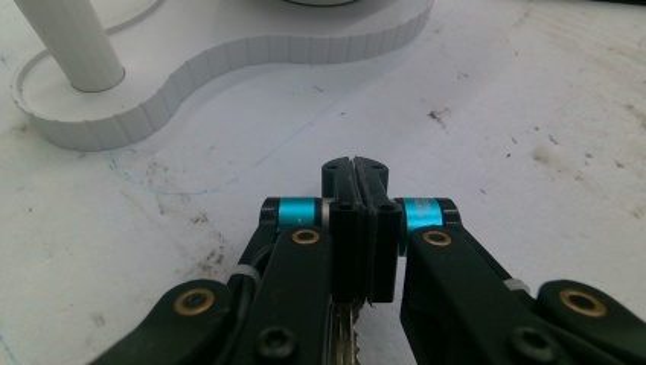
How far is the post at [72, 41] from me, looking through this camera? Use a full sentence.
The range from the camera to the post at [72, 41] is 0.11 m.

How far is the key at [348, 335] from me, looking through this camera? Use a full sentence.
The range from the camera to the key at [348, 335] is 0.08 m.

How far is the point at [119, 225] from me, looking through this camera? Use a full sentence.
The range from the camera to the point at [119, 225] is 0.11 m.

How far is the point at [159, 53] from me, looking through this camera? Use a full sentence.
The range from the camera to the point at [159, 53] is 0.14 m.

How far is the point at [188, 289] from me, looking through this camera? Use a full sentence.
The range from the camera to the point at [188, 289] is 0.06 m.

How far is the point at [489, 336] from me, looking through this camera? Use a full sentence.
The range from the camera to the point at [489, 336] is 0.05 m.

